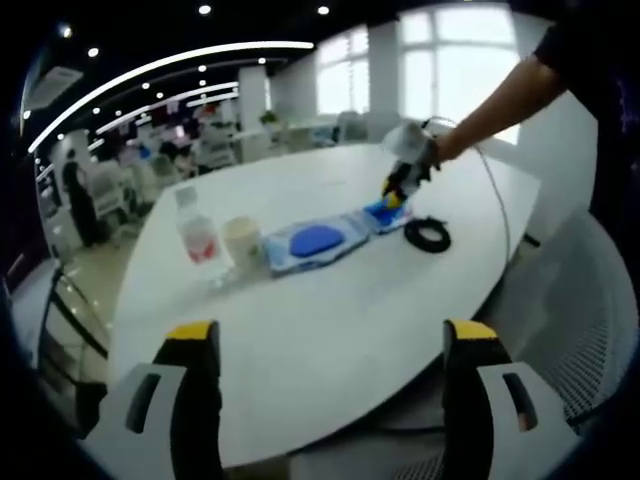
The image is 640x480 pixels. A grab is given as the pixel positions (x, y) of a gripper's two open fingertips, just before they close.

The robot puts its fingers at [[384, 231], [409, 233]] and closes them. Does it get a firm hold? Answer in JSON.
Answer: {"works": false, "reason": "finger_hits_object"}

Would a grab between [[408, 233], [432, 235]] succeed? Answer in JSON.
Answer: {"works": false, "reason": "too_narrow"}

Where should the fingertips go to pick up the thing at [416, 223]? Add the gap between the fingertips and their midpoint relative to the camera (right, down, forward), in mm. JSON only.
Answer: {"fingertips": [[399, 230], [423, 232]], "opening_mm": 57, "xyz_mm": [180, -7, 442]}

